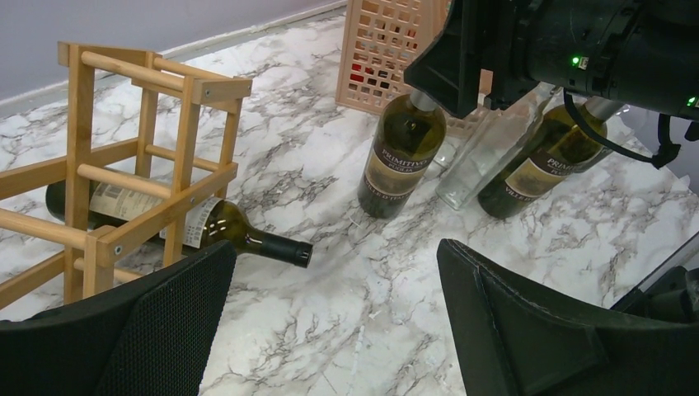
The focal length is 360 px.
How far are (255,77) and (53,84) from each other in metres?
0.315

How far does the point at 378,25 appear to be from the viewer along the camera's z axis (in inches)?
18.63

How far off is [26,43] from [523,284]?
2.291 ft

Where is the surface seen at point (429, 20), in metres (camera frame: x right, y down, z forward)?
(0.096, -0.227, 0.443)

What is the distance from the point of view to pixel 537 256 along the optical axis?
543 mm

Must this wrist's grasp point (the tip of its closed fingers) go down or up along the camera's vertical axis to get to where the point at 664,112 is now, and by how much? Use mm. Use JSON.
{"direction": "up", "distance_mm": 68}

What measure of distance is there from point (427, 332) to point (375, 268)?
0.358 feet

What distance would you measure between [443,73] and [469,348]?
228 mm

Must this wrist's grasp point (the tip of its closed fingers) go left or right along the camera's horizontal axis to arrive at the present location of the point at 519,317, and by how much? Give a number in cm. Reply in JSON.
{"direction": "right", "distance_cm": 4.5}

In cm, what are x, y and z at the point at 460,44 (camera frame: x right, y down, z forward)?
(7.9, -11.5, 26.0)

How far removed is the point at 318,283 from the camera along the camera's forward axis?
48.3 centimetres

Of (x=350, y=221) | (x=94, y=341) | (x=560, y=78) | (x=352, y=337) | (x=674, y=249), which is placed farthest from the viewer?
(x=674, y=249)

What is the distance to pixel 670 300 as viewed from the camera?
1.607 feet

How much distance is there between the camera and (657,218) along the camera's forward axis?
0.602m

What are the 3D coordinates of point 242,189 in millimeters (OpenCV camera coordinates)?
(-163, -19, 528)

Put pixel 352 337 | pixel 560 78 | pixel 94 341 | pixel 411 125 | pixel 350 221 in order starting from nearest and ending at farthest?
pixel 94 341 < pixel 560 78 < pixel 411 125 < pixel 352 337 < pixel 350 221

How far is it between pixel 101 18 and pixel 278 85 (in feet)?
0.892

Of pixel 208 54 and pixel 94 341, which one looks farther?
pixel 208 54

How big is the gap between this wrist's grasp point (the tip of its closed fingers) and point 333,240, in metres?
0.365

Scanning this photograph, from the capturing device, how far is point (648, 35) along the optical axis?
183mm

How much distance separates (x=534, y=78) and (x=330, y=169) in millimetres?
357

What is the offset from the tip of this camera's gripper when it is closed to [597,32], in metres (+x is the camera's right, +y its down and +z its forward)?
(0.144, -0.114, 0.048)

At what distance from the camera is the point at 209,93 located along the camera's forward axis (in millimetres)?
321

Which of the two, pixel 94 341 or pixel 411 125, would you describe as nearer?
pixel 94 341

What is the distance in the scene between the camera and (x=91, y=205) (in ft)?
1.230

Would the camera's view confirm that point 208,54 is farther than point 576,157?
Yes

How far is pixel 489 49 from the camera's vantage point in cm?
24.4
